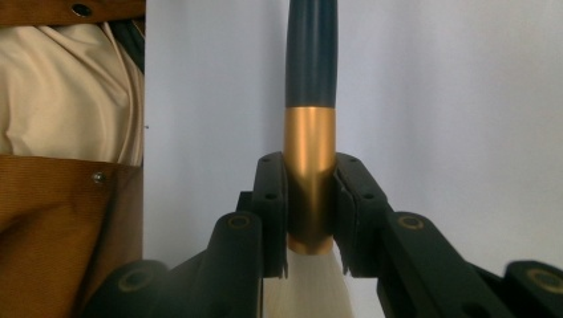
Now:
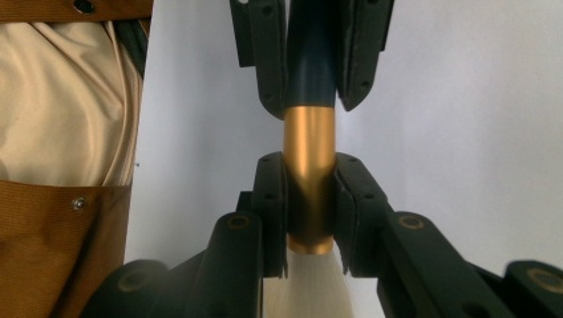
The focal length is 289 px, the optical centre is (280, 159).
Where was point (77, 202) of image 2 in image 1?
[97, 175]
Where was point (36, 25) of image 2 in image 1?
[42, 29]
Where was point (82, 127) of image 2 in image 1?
[94, 114]
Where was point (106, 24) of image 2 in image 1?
[103, 25]
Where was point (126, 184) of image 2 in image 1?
[137, 165]
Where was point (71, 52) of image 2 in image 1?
[76, 50]
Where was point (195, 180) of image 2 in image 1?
[204, 133]
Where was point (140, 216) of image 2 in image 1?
[158, 171]
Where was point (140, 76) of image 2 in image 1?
[138, 68]
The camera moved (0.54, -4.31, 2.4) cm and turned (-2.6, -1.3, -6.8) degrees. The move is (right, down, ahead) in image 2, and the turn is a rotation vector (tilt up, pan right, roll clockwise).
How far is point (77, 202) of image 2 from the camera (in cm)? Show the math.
Match in image 1: (97, 175)
Lens distortion: small
With the camera's turn undone = (97, 175) rotated by (2.6, 1.3, 6.8) degrees = (106, 141)
Disparity in y = 141 - 202 = -61 px
Pixels from centre = 141 - 159 = -18 px
Depth = (focal length × move down - pixels from centre × move ahead) / disparity = (289 × (-4.31) - (-18) × 2.4) / (-61) = (-1245.59 - (-43.2)) / (-61) = -1202.39 / (-61) = 19.7 cm
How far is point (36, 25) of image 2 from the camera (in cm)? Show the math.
Match in image 1: (42, 29)
Lens distortion: small
With the camera's turn undone = (42, 29) rotated by (2.6, 1.3, 6.8) degrees = (65, -12)
Disparity in y = -12 - 25 = -37 px
Pixels from centre = -12 - 159 = -171 px
Depth = (focal length × move down - pixels from centre × move ahead) / disparity = (289 × (-4.31) - (-171) × 2.4) / (-37) = (-1245.59 - (-410.4)) / (-37) = -835.19 / (-37) = 22.6 cm
